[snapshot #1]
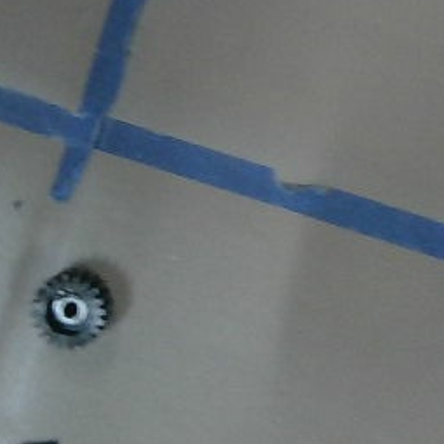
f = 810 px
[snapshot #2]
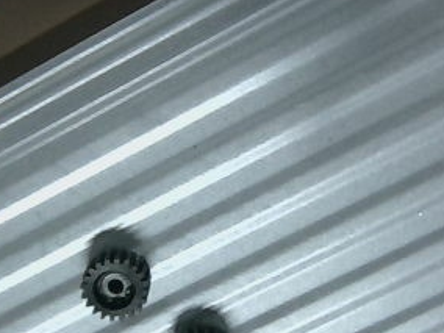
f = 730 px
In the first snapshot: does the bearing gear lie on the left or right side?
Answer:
left
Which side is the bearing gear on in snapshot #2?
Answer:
left
